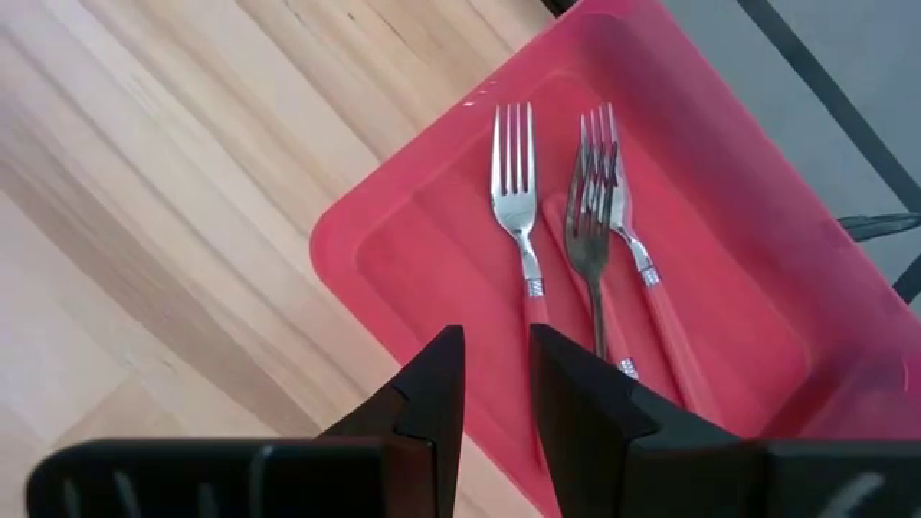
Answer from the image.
Is the gap between the fingertips and the red tray seen at (419, 229) smaller than 0.3 metres? Yes.
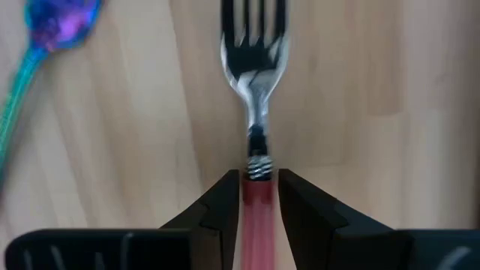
Is the gap between the fingertips and the fork seen at (256, 112) smaller than 0.02 metres? No.
